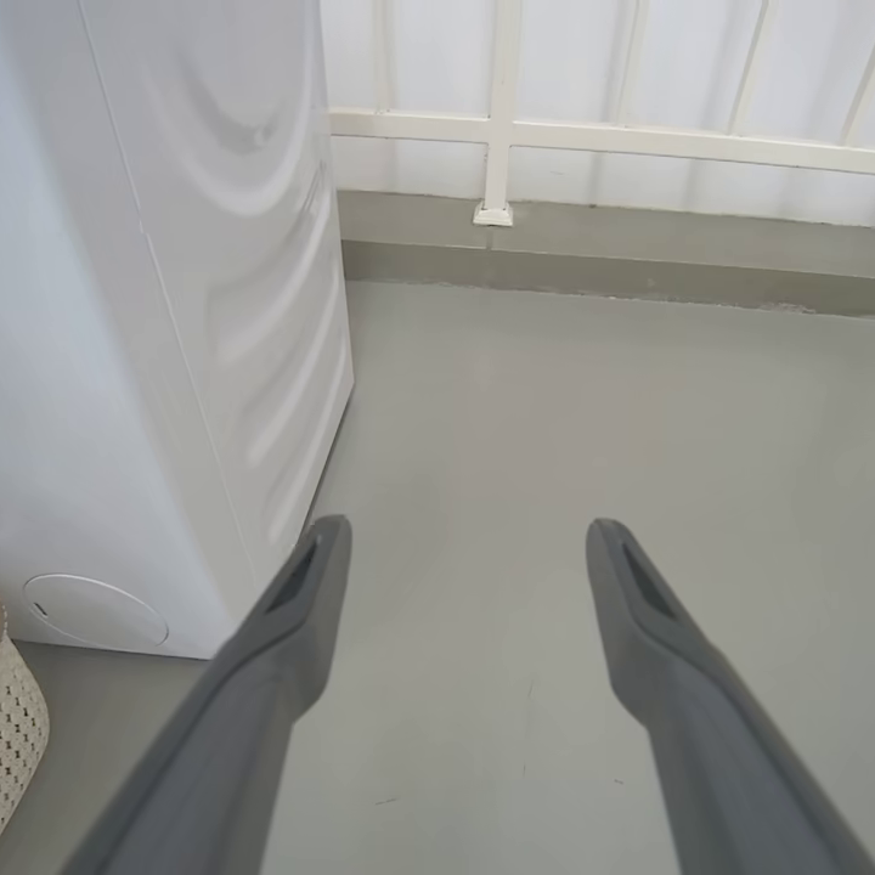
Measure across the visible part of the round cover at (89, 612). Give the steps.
Real span: about 10.5 cm
Edge pixels: (22, 590), (166, 638)
Span in the image = sqrt((166 - 22)^2 + (638 - 590)^2) = 152 px
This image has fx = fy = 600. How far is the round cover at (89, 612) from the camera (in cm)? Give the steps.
Distance = focal length * real span / span in the image = 600 * 10.5 / 152 = 41.4 cm
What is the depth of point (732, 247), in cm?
96.2
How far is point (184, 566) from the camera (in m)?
0.385
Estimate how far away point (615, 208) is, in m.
1.079
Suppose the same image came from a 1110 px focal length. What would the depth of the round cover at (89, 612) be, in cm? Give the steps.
Distance = focal length * real span / span in the image = 1110 * 10.5 / 152 = 76.7 cm
